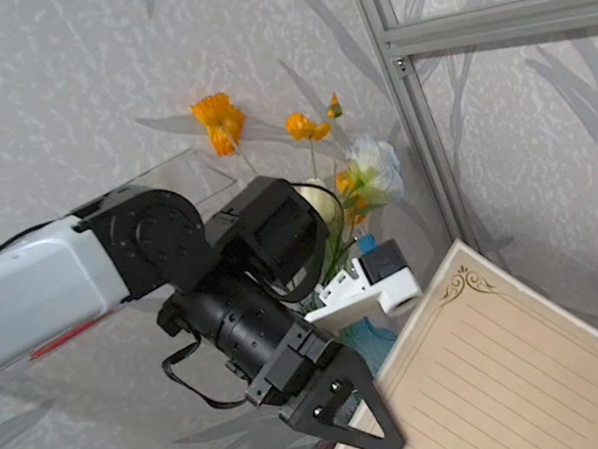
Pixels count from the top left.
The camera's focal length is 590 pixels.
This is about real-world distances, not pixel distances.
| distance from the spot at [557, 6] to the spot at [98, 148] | 0.51 m |
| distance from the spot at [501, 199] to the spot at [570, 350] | 0.45 m |
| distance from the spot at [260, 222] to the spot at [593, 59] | 0.38 m |
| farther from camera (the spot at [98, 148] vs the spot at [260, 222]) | the spot at [98, 148] |
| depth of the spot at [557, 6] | 0.55 m |
